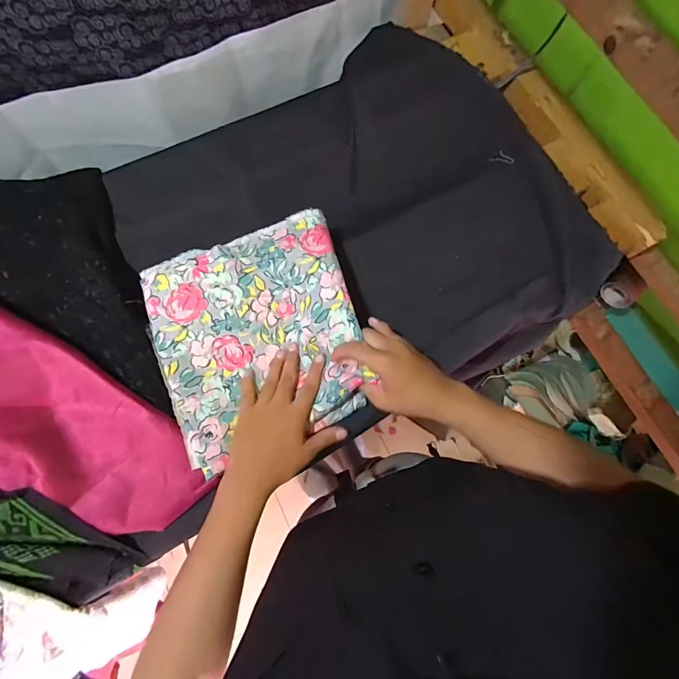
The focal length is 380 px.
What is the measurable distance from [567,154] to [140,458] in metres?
0.715

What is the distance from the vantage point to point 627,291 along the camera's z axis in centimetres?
68.3

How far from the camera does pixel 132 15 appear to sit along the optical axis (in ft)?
1.718

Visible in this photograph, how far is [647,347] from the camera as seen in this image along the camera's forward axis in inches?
31.62

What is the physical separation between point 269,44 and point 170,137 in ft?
0.828

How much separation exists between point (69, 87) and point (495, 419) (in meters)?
0.779

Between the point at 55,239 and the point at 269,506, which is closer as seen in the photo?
the point at 55,239

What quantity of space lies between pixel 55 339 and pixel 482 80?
2.194ft

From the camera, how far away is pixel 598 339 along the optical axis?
0.526 meters

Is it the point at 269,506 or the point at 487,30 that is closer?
the point at 487,30

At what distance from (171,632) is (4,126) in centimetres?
76.9

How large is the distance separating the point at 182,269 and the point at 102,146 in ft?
1.496

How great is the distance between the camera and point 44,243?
43.8cm

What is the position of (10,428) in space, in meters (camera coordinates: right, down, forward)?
(-0.312, 0.084, 0.355)

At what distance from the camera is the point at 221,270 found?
43.0 centimetres

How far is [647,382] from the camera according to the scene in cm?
50.2

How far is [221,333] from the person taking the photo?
44.0 centimetres

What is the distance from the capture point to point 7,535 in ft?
1.152

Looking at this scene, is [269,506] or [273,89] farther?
[269,506]

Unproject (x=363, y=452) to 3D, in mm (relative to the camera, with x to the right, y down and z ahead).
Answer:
(81, 383, 1276)

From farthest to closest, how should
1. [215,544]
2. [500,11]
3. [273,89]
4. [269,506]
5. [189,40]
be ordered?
[269,506]
[500,11]
[273,89]
[189,40]
[215,544]

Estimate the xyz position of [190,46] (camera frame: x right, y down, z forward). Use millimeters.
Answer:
(-235, -464, 594)

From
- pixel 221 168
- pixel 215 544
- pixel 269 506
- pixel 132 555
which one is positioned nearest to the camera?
pixel 215 544
